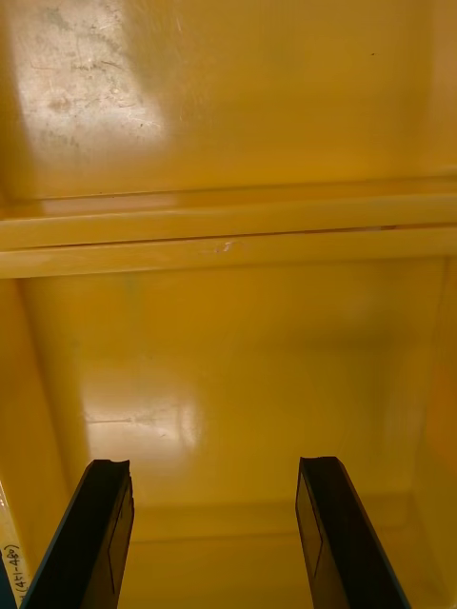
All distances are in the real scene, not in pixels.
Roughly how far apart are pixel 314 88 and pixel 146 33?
0.341 ft

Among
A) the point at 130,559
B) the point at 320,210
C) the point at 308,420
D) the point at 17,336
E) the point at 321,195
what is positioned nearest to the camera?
the point at 320,210

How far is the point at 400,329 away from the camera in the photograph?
10.84 inches

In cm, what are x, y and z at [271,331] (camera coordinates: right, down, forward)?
(3.8, 2.7, 27.5)

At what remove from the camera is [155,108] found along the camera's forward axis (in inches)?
8.95

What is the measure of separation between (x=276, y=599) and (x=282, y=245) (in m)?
0.29

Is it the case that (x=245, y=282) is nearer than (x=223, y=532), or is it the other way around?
(x=245, y=282)

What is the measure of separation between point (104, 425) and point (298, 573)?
0.20 meters

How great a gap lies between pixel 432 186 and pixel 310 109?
86 millimetres

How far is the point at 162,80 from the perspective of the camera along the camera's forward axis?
22.2 centimetres

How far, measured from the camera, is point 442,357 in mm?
276

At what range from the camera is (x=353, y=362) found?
28.4 centimetres

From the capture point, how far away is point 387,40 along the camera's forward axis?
217 mm

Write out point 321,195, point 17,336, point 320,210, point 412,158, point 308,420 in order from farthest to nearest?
point 308,420 → point 17,336 → point 412,158 → point 321,195 → point 320,210

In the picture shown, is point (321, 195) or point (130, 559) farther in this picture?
point (130, 559)

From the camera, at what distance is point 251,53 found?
21.8cm

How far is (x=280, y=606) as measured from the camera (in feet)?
0.95

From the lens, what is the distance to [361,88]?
22.4 cm

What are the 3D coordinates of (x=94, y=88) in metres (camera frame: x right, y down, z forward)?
(-0.075, -0.125, 0.223)

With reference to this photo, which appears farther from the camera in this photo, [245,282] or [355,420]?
[355,420]

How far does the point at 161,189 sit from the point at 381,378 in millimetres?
215

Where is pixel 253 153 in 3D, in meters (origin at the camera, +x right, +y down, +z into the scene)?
(0.022, -0.090, 0.236)

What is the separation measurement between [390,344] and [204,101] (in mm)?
214
